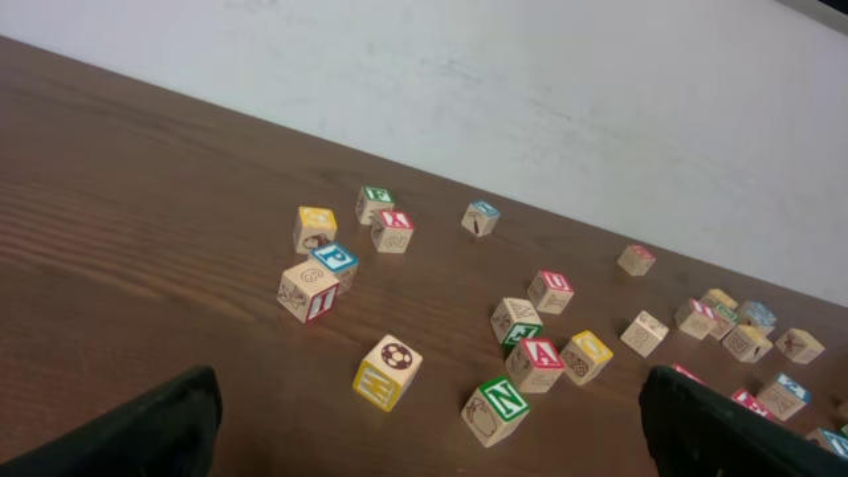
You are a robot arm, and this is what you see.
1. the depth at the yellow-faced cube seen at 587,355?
The yellow-faced cube seen at 587,355 has a depth from the camera of 35.1 cm.
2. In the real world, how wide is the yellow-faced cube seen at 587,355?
The width across the yellow-faced cube seen at 587,355 works out to 4.0 cm.
